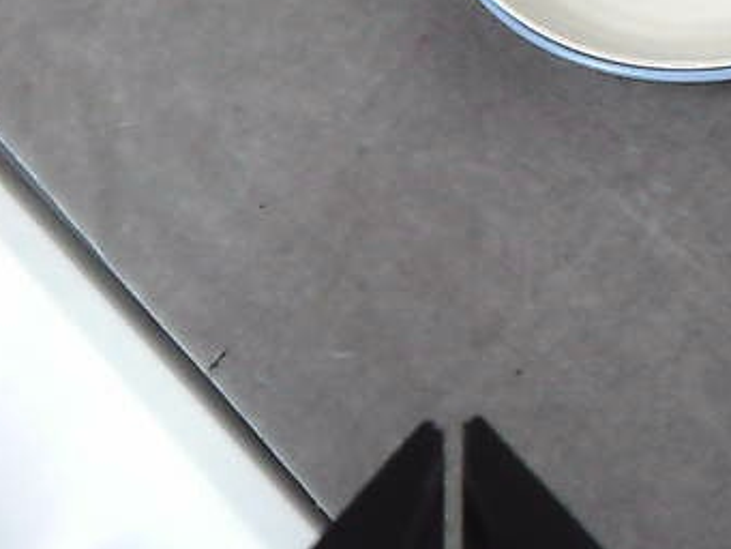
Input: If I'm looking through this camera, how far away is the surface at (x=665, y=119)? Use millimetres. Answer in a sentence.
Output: The surface at (x=665, y=119) sits 311 mm from the camera.
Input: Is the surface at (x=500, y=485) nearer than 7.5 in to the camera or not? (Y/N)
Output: Y.
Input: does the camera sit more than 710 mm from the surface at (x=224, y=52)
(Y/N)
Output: N.
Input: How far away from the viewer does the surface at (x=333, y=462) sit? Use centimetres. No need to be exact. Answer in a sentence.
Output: In camera coordinates, the surface at (x=333, y=462) has a depth of 34 cm.
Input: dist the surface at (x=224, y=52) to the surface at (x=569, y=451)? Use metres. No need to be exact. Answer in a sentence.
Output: Taking depth into account, the surface at (x=224, y=52) and the surface at (x=569, y=451) are 0.20 m apart.
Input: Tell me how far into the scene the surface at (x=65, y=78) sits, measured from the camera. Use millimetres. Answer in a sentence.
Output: The distance from the camera to the surface at (x=65, y=78) is 415 mm.
